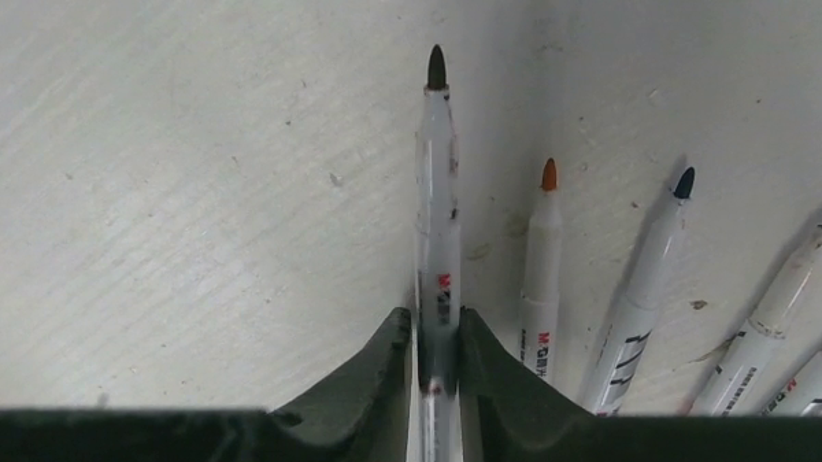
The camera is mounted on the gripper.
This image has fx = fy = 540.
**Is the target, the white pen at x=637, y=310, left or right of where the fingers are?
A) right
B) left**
A

